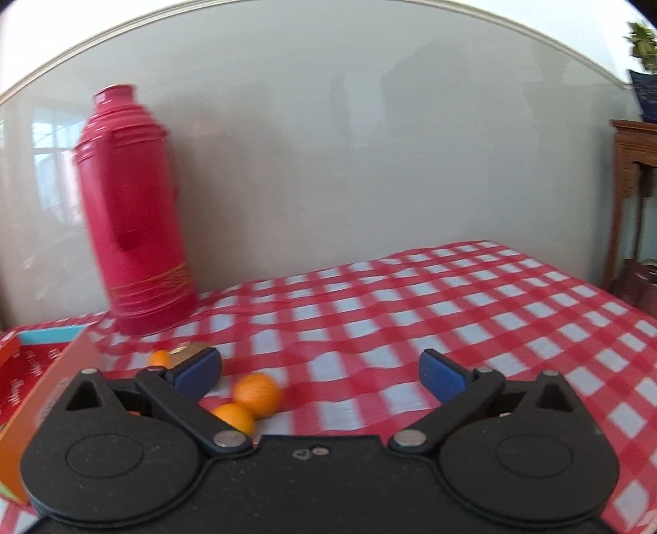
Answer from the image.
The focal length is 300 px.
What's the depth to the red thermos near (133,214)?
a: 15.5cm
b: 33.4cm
b
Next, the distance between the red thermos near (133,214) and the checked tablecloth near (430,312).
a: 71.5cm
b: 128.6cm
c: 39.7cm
c
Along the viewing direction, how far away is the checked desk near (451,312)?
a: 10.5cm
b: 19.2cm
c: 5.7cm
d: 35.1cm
d
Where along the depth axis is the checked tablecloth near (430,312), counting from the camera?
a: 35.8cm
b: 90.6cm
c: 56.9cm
a
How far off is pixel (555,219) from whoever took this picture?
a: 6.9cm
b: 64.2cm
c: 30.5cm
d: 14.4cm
b
